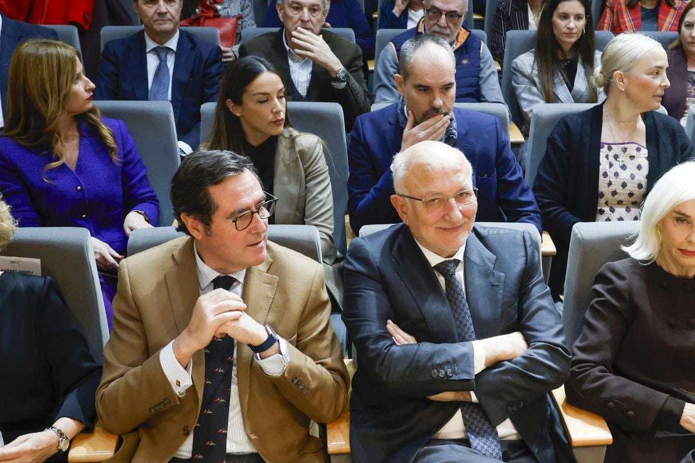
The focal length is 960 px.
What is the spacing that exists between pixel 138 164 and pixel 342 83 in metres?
0.97

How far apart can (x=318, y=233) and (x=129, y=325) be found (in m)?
0.51

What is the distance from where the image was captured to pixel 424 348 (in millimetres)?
1985

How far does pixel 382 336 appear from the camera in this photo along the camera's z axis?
2038mm

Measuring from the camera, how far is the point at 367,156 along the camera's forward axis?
114 inches

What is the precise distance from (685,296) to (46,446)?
1405 mm

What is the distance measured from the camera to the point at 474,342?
203 centimetres

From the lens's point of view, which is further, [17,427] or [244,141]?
[244,141]

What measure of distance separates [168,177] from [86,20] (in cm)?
159

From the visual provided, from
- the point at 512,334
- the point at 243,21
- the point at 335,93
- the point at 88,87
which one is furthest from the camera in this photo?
the point at 243,21

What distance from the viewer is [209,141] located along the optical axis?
9.24 ft

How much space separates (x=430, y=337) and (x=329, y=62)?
1699 millimetres

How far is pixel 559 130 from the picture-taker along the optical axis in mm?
2954

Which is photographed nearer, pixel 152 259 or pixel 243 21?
pixel 152 259

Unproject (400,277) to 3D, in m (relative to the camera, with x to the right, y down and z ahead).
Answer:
(0.12, 0.10, 2.12)

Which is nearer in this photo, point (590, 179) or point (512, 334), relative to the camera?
point (512, 334)

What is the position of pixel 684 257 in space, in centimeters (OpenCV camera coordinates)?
(76, 6, 211)

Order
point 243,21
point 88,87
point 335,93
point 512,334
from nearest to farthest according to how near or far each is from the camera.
point 512,334
point 88,87
point 335,93
point 243,21

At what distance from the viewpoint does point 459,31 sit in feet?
12.5

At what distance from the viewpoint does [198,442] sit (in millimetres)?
2037

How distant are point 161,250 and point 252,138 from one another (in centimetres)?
74

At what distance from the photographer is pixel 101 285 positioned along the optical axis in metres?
2.66

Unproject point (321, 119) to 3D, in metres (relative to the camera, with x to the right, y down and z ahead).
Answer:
(-0.08, -0.35, 3.06)
